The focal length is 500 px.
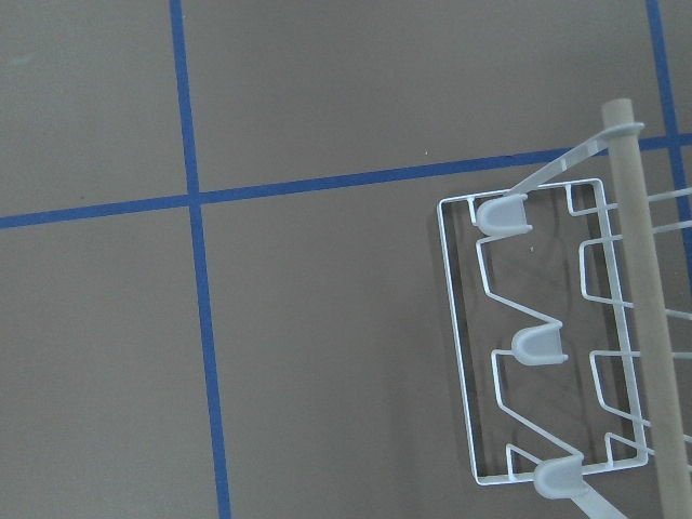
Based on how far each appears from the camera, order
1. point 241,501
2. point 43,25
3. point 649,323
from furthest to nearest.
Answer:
point 43,25
point 241,501
point 649,323

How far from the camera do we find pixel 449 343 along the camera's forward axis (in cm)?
41.1

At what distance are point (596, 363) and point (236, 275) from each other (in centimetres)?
30.3

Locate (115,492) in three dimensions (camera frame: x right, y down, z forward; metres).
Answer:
(-0.193, 0.193, 0.417)

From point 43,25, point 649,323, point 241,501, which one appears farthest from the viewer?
point 43,25

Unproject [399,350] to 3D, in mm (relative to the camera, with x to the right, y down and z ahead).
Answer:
(44, 73, 412)

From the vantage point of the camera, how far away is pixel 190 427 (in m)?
0.417

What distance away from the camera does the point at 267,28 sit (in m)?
0.433

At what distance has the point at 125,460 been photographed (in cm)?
41.8

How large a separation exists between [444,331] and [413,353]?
0.031m

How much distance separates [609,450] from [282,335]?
0.275 m

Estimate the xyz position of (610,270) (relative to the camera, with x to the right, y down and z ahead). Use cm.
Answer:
(21.4, 0.7, 40.6)

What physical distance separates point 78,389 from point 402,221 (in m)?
0.308

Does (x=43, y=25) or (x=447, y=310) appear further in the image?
(x=43, y=25)

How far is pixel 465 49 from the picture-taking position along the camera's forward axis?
0.423 metres

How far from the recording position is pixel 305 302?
1.371 feet

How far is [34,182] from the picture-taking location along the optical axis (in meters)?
0.436

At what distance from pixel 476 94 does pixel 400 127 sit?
69 mm

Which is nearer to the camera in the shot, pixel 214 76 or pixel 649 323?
pixel 649 323

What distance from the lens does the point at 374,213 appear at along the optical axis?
419mm

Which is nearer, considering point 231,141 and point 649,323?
point 649,323

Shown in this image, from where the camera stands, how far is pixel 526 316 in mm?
409

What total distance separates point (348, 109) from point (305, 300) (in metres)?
0.165
